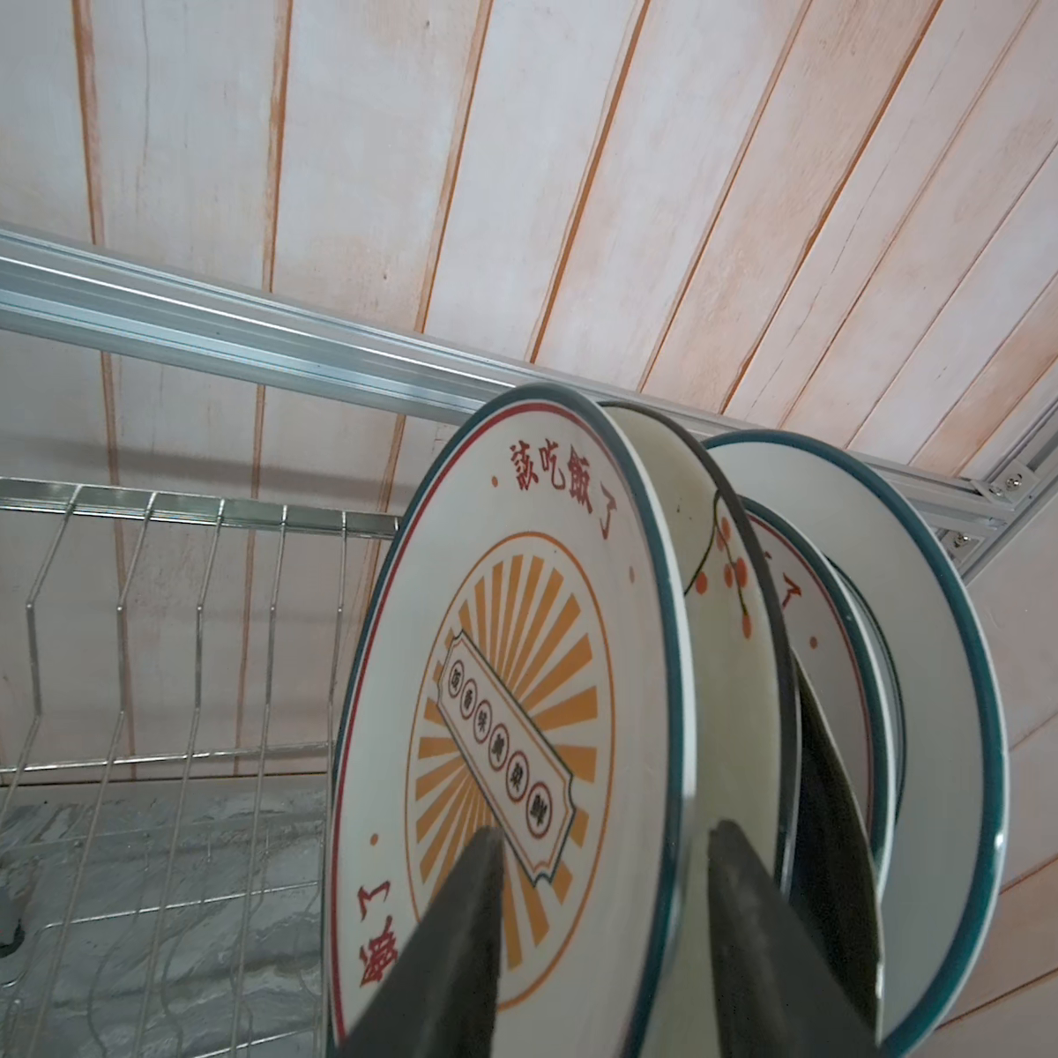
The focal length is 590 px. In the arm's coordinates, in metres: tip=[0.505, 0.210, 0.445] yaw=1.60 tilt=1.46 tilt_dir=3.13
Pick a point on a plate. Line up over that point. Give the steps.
Plate: at (518, 699)
Where the gripper would land: (522, 1012)
Error right in the picture ≈ -0.013 m
Error up in the picture ≈ 0.061 m
Picture right, in the arm's axes = (cos(yaw), sin(yaw)) = (cos(1.60), sin(1.60)) = (-0.029, 1.000)
Picture up, in the arm's axes = (-sin(yaw), cos(yaw)) = (-1.000, -0.029)
Move = error right × picture right + error up × picture up = -0.013 × (-0.029, 1.000) + 0.061 × (-1.000, -0.029) = (-0.061, -0.015) m
Goal = tip + move = (0.505, 0.210) + (-0.061, -0.015) = (0.444, 0.195) m
Distance to move = √((-0.061)² + (-0.015)²) = 0.063 m
Lined up to begin with (within 0.02 m)? 0.063 ≥ 0.02, so no
